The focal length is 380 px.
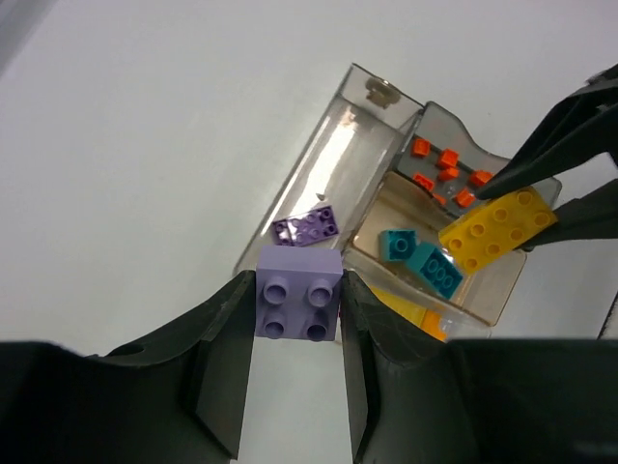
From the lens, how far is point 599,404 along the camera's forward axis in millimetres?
30

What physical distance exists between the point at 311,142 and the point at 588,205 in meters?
0.26

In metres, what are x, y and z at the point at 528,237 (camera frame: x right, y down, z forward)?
(0.134, 0.000, 0.230)

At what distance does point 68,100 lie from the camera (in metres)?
0.37

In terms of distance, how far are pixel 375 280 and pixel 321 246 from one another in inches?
2.65

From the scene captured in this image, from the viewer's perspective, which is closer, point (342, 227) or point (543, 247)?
point (342, 227)

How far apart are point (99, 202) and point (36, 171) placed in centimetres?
6.6

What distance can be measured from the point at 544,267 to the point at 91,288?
19.14 inches

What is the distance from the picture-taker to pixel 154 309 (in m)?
0.37

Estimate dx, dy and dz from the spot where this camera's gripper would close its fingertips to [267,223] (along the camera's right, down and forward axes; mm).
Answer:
(-39, -30, 240)

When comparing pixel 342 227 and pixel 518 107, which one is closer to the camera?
pixel 342 227

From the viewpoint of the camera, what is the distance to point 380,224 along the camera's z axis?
40.6cm

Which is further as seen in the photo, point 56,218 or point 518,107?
point 518,107

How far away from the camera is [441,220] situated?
389 millimetres

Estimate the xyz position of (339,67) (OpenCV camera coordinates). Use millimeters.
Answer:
(30, -185, 409)

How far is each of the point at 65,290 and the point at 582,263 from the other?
1.839 ft

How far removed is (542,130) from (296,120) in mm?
238

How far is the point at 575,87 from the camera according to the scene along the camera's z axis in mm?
449

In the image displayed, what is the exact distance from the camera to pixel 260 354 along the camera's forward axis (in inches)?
14.99

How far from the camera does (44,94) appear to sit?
1.200 feet

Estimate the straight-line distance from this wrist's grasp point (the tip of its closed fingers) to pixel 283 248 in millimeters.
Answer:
13

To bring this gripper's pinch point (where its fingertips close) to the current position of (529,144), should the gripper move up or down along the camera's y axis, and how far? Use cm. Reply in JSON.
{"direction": "up", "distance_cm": 7.5}

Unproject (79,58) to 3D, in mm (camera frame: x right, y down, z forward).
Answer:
(-232, -178, 372)

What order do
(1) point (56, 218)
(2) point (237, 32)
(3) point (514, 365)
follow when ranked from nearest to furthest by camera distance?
(3) point (514, 365), (1) point (56, 218), (2) point (237, 32)

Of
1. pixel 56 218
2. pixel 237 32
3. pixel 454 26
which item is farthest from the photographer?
pixel 454 26

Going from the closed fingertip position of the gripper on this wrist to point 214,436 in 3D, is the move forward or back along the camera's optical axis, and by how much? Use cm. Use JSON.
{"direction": "back", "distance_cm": 6.5}

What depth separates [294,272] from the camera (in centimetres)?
13.6
